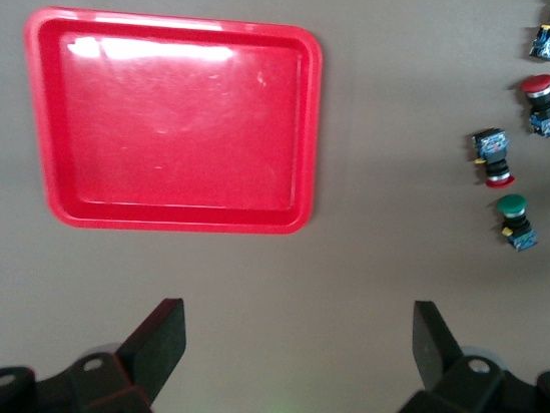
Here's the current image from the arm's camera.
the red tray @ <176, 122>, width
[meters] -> 0.334m.
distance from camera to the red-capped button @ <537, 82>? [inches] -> 19.8in.
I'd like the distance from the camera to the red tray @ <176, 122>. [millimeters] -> 498mm.
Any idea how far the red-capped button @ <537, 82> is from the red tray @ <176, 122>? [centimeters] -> 47.1cm.
